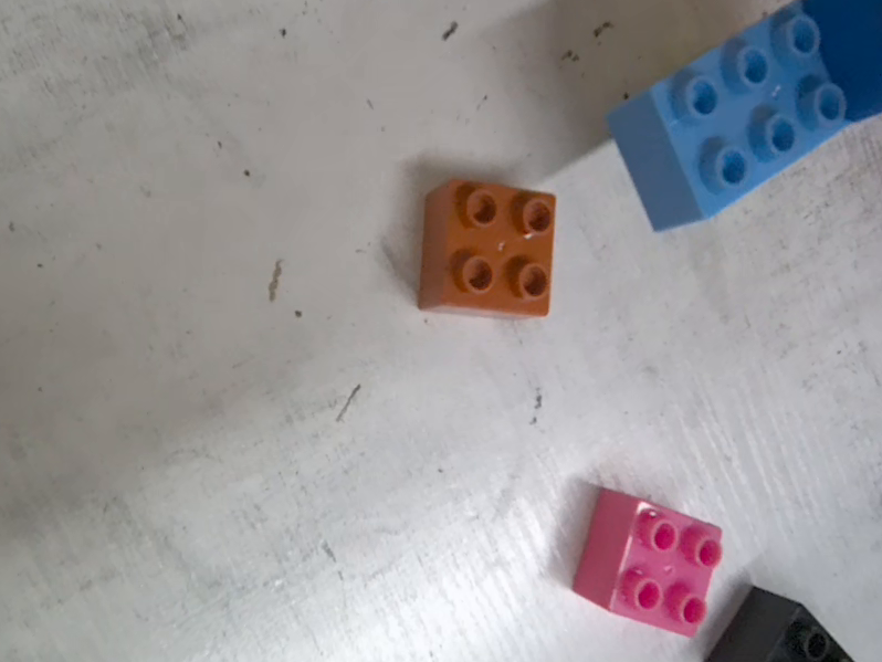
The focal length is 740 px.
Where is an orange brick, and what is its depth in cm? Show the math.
Location: (487, 224)
Edge pixels: (424, 243), (551, 252)
Size in pixels = √((551 - 424)² + (252 - 243)²) = 127 px
Physical size ≈ 3.5 cm
Depth = focal length × physical size / size in pixels = 740 × 3.5 / 127 = 20.4 cm
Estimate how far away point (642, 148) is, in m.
0.19
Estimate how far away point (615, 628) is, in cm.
23.1
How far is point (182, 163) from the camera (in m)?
0.19
